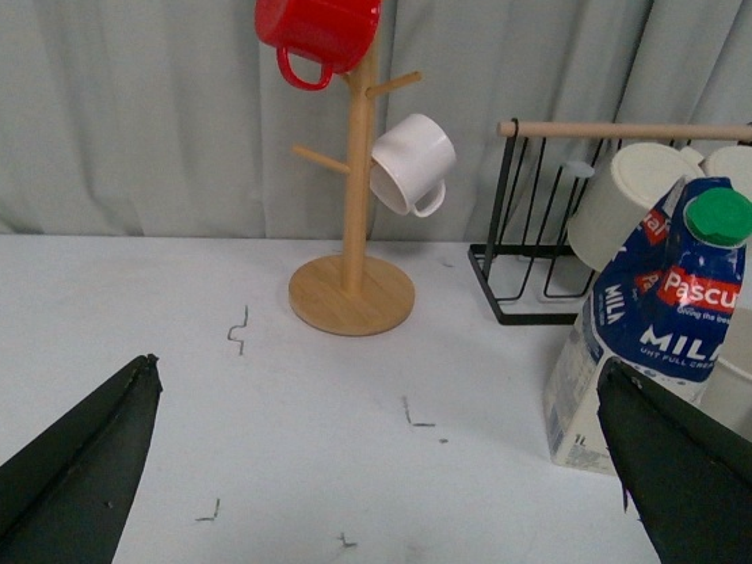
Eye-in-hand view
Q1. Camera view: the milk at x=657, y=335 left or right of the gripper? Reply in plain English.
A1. To line up with the milk at x=657, y=335, the gripper must shift right.

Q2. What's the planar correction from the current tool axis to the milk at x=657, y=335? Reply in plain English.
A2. To line the gripper up with the milk at x=657, y=335 in its own frame, it should move 0.176 m to the right and 0.118 m down.

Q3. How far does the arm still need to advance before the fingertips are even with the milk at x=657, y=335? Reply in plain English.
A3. The approach-axis offset between the TCP and the milk at x=657, y=335 is 0.151 m.

